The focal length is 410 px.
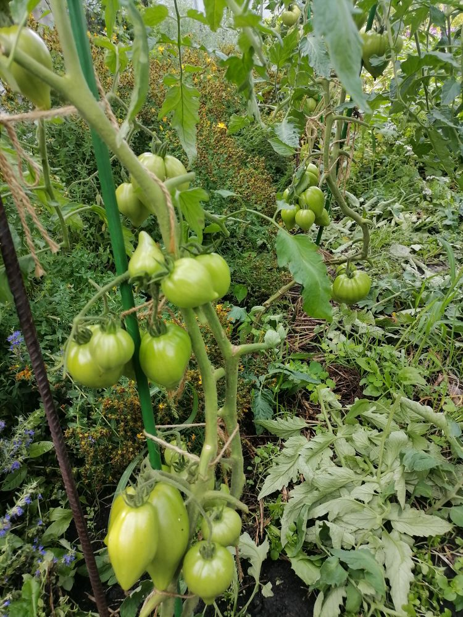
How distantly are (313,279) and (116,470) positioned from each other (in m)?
0.91

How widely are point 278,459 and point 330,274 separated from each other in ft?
4.23

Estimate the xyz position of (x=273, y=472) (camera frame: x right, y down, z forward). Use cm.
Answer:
(13, 51, 126)

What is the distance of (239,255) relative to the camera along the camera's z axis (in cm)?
209

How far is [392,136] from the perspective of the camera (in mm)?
2979

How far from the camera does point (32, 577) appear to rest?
1.00 m

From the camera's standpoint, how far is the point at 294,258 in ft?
3.05

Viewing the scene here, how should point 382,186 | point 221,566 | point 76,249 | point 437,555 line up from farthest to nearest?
point 382,186 > point 76,249 > point 437,555 > point 221,566

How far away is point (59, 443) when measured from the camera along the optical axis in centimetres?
64

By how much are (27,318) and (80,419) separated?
81 centimetres

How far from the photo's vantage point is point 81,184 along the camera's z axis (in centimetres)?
207

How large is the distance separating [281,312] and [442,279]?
815 mm

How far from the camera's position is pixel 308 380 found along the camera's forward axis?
4.78ft

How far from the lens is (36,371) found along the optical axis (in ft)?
1.97

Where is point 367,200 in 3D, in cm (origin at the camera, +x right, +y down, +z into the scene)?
(94, -75, 283)

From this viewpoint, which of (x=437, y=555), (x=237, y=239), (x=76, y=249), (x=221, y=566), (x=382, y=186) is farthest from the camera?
(x=382, y=186)

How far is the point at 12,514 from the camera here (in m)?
1.01

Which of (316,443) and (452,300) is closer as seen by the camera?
(316,443)

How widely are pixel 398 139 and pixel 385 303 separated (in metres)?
1.66

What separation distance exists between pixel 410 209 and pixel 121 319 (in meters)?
2.62

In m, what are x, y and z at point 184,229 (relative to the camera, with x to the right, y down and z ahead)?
(-0.09, -0.15, 0.80)

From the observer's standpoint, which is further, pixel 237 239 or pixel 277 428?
pixel 237 239

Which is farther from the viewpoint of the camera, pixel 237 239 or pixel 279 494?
pixel 237 239
